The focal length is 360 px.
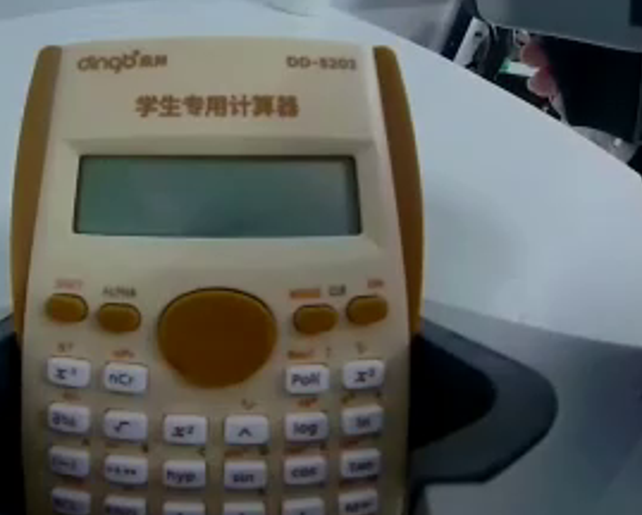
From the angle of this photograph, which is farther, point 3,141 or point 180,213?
point 3,141

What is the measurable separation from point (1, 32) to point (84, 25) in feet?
0.286

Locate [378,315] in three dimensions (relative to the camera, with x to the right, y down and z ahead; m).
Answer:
(0.012, 0.012, 0.080)

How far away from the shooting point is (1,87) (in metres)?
0.169

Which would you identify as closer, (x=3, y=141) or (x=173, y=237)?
(x=173, y=237)

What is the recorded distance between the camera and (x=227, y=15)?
14.06 inches

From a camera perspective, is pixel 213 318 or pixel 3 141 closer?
pixel 213 318

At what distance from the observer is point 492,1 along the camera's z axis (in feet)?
0.404

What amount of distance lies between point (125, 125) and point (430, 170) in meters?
0.255

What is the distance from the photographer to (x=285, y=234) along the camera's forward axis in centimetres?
7.4

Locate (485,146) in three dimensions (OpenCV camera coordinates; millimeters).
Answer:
(158, -94, 335)

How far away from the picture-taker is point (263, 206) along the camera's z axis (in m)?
0.072

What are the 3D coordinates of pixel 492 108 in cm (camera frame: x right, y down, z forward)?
(20.7, -15.6, 39.9)

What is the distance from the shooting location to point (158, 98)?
0.207 ft

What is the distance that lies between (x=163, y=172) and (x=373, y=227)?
0.148 ft

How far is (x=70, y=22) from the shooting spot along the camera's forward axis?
246 millimetres

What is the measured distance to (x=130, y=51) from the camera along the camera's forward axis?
61 mm

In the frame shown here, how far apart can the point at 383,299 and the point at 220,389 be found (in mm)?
37

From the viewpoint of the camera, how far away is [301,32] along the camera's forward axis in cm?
38.4

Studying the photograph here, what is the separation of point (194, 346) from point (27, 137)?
0.057 meters

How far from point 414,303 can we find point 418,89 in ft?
1.140
